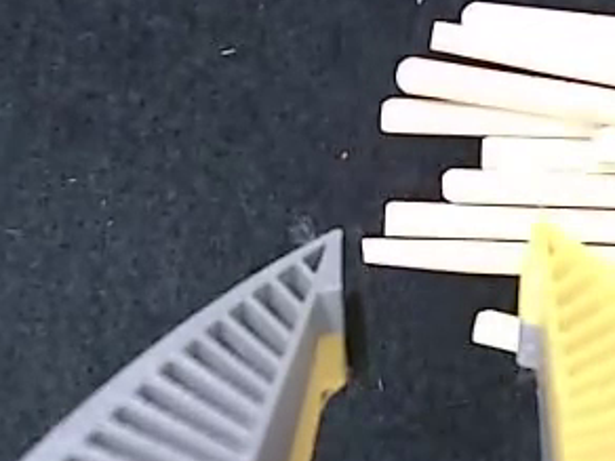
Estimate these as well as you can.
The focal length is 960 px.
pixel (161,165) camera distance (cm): 16.3
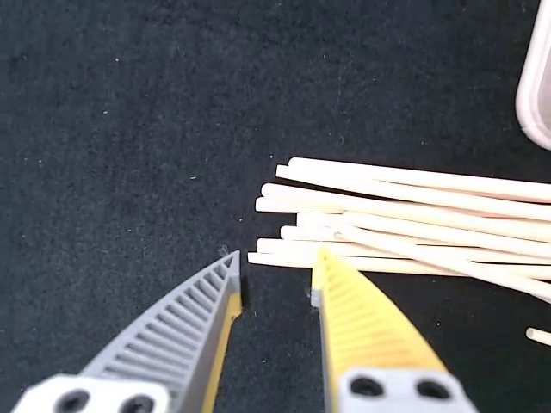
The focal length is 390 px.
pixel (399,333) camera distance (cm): 8.7
